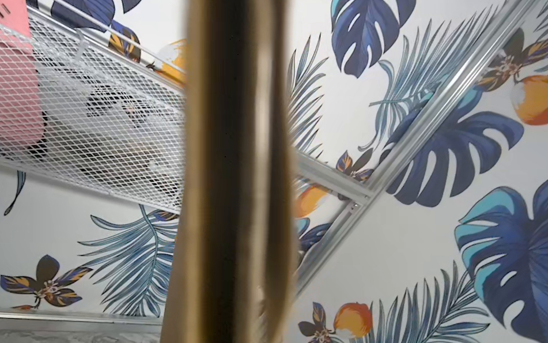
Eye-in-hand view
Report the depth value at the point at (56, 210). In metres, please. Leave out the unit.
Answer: 0.48
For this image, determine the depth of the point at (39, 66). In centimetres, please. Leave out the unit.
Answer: 35
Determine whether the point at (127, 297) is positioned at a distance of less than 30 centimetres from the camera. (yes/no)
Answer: no
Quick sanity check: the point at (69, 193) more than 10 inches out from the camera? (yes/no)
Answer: yes
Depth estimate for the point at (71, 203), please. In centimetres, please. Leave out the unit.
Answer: 49
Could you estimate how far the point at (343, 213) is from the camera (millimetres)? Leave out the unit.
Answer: 855
